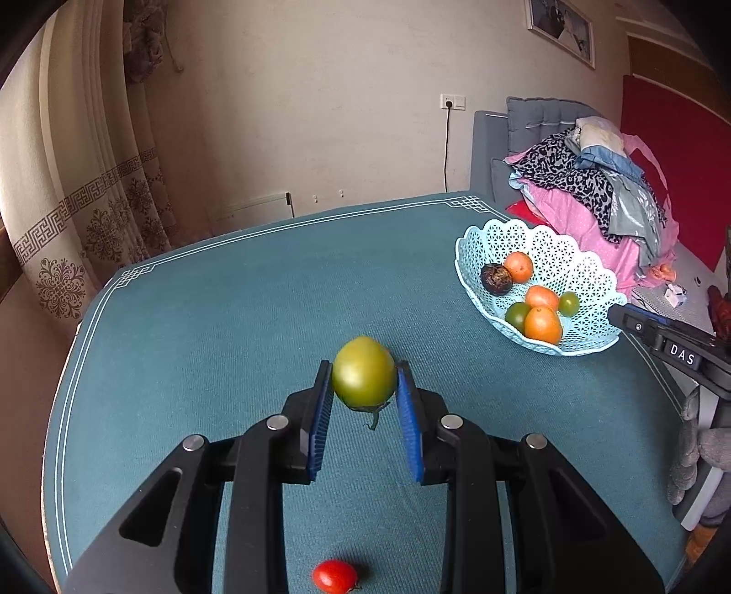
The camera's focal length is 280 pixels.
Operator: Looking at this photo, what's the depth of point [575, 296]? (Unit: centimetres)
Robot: ~26.0 centimeters
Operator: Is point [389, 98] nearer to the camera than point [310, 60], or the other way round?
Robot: point [310, 60]
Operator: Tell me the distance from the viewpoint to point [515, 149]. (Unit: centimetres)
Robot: ~134.5 centimeters
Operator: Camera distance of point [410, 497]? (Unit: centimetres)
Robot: ~16.3 centimeters
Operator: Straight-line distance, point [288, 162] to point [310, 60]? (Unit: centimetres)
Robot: ~53.2 centimeters
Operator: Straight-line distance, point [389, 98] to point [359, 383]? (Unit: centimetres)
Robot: ~149.9 centimeters
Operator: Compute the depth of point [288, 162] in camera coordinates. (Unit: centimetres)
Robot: ~121.3 centimeters
